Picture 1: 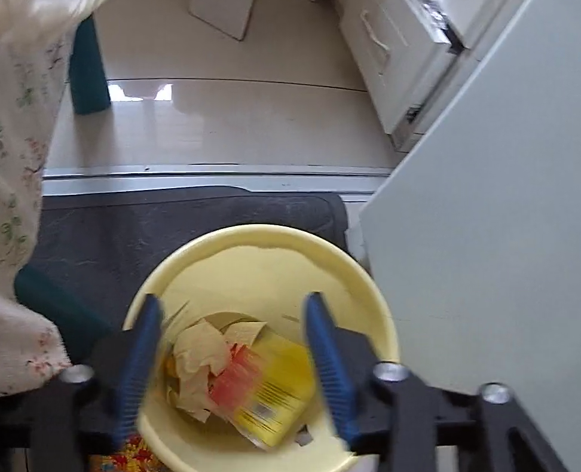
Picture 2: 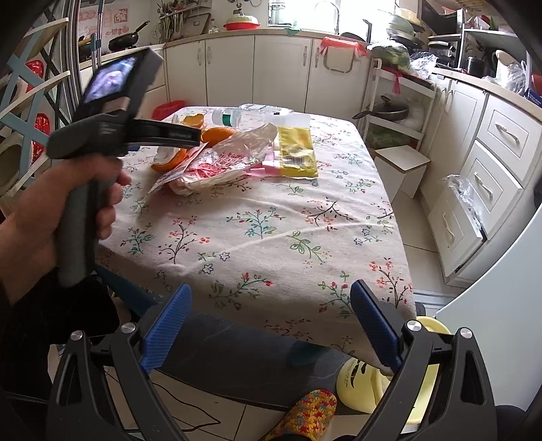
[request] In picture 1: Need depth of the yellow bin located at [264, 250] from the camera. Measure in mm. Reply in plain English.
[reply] The camera sees the yellow bin located at [264, 250] at a depth of 314 mm.
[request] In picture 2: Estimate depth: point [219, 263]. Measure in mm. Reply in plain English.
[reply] The depth of point [219, 263] is 167 mm.
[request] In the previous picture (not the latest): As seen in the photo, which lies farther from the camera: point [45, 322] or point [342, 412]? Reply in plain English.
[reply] Ranking point [45, 322] and point [342, 412] by depth, the farther comes out as point [45, 322].
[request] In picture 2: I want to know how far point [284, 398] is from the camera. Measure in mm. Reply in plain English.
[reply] From where the picture was taken, point [284, 398] is about 389 mm away.
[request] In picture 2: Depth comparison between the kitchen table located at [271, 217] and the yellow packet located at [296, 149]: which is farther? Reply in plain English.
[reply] For the kitchen table located at [271, 217] versus the yellow packet located at [296, 149], the deeper object is the yellow packet.
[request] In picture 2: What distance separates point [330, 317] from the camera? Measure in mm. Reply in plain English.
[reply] Along the camera's viewing axis, point [330, 317] is 150 mm out.
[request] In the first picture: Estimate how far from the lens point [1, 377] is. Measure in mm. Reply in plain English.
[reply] Point [1, 377] sits 100 mm from the camera.
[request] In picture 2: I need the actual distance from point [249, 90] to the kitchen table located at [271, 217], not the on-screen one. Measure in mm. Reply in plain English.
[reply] Straight-line distance, point [249, 90] to the kitchen table located at [271, 217]: 1352 mm.
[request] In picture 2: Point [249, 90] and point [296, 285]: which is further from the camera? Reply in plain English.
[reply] As for point [249, 90] and point [296, 285], the farther away is point [249, 90].
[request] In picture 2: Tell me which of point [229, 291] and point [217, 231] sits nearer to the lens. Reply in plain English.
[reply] Between point [229, 291] and point [217, 231], the lens is nearest to point [229, 291].
